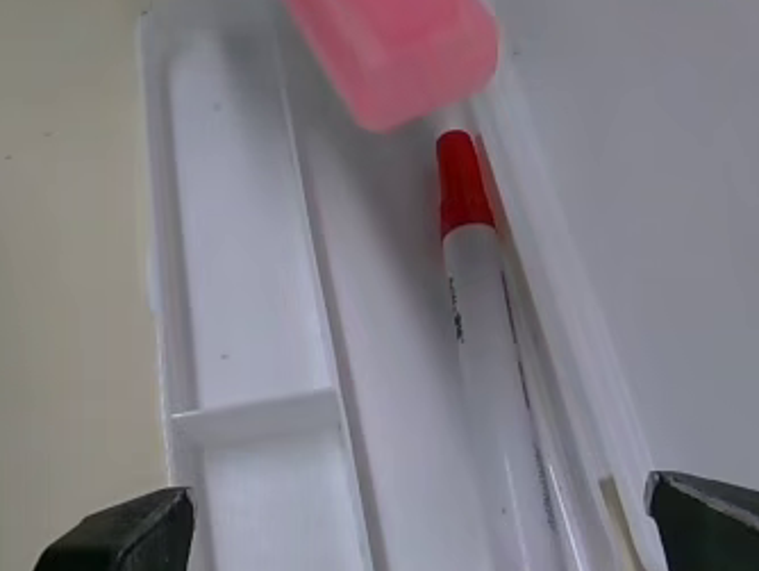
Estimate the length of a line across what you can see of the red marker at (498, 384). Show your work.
True size: about 1.3 cm
Edges: (464, 391), (522, 380)
Size in pixels = sqrt((522 - 464)^2 + (391 - 380)^2) = 59 px
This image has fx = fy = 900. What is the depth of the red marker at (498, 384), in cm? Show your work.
Distance from the camera = focal length * true size / size in pixels = 900 * 1.3 / 59 = 19.8 cm
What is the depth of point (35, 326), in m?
0.229
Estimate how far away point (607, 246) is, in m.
0.195
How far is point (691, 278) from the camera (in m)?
0.171
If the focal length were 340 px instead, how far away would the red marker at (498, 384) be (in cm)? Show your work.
Distance from the camera = focal length * true size / size in pixels = 340 * 1.3 / 59 = 7.5 cm
